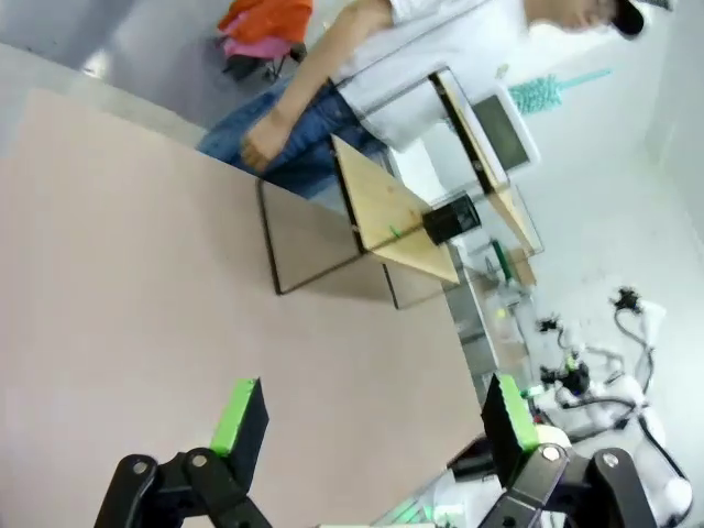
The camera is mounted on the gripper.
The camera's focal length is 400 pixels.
Query: Along the viewing direction, how far away is the spot at pixel (202, 41) (metres)? Return JSON.
Result: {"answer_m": 2.015}
Query: Depth-wise, how much farther is the spot at pixel (327, 314) than the spot at pixel (573, 476) (metres)? Return JSON.
Result: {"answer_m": 0.598}
Query: How far into the scene is the spot at pixel (448, 333), counting from the camera (metres)? Return JSON.
Result: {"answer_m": 1.147}
Query: the depth at the spot at pixel (470, 506) (metres)? Return JSON.
Result: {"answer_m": 0.885}
Query: Let me know the depth of the spot at pixel (287, 491). Report lengths in metres. Return JSON.
Result: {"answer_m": 0.443}
Query: Camera distance of the spot at pixel (230, 228) (metres)? Return JSON.
Result: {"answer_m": 0.550}
